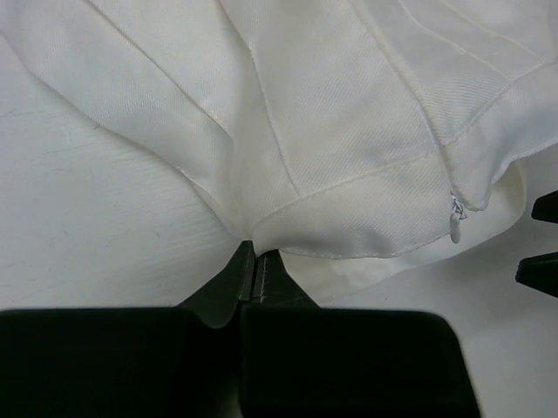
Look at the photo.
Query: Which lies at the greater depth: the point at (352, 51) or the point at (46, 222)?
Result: The point at (46, 222), I'd say.
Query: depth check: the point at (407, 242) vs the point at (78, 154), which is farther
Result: The point at (78, 154) is further away.
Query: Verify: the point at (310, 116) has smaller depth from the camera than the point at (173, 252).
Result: yes
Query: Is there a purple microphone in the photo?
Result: No, there isn't one.
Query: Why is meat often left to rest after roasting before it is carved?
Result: Resting helps the meat keep more of its juices when it is cut.
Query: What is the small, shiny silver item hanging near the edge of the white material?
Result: It is a zipper pull.
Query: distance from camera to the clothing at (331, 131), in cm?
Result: It's about 13.9 cm away.
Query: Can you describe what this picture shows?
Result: A black gripper is at a piece of white fabric with stitched seams and a zipper pull, lying on a pale surface.
